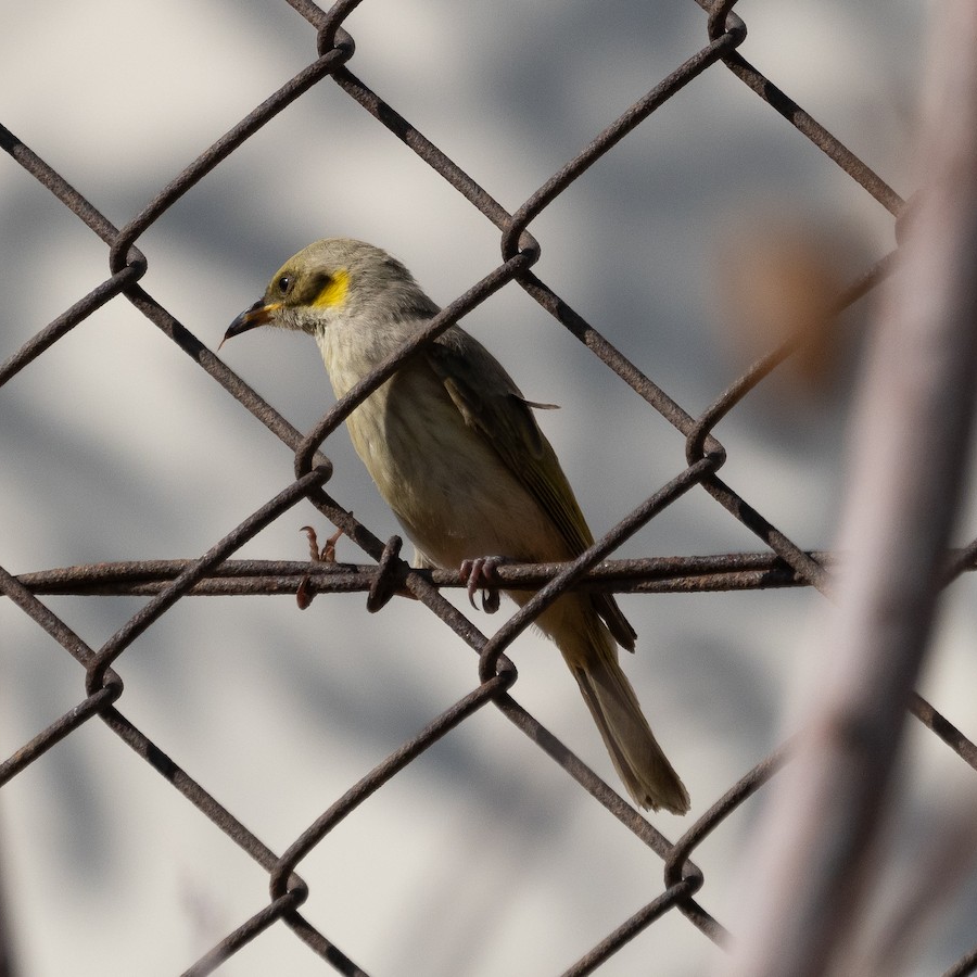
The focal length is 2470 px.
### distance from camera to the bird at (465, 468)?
About 45.4 cm from the camera.

